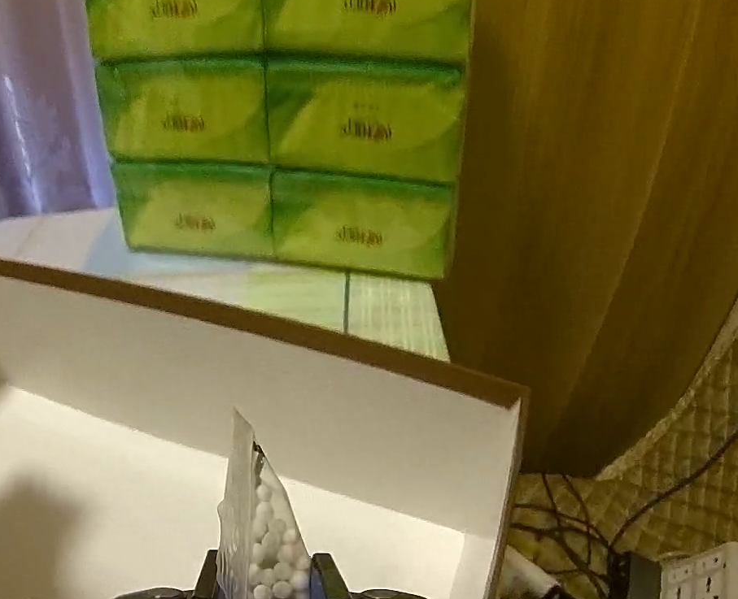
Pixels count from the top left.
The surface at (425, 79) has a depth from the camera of 380 millimetres.
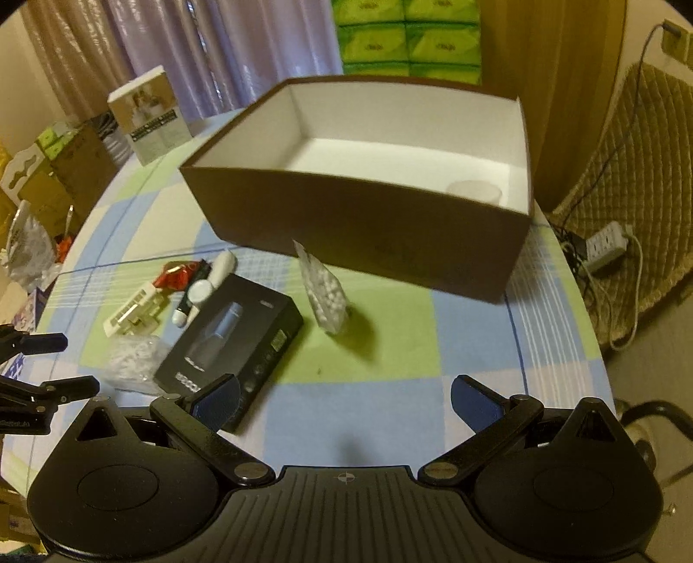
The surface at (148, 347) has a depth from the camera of 284 millimetres.
